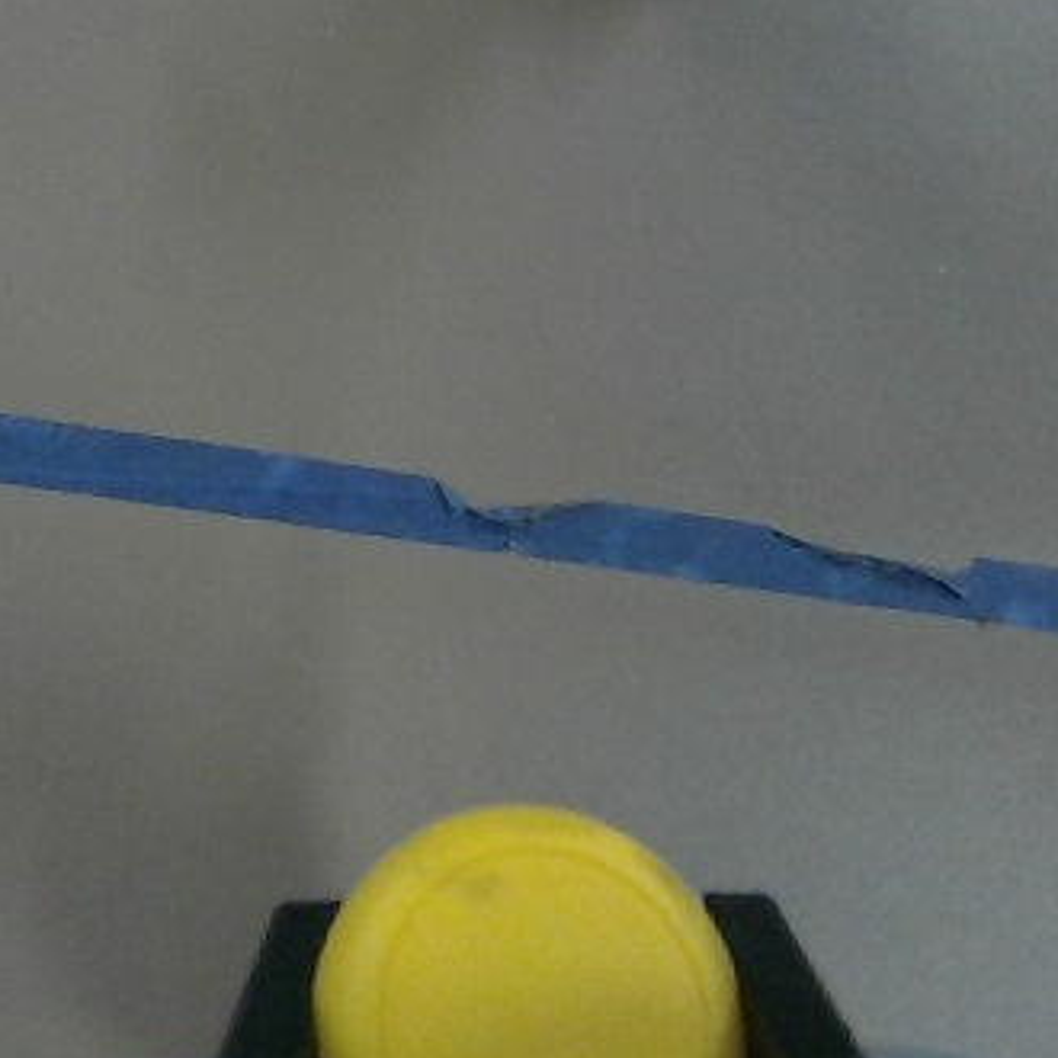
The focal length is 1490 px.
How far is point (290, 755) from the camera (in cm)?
20.4
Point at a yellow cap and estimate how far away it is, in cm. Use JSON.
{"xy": [524, 982], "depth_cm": 13.8}
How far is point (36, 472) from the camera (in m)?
0.208
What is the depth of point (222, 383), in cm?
21.5
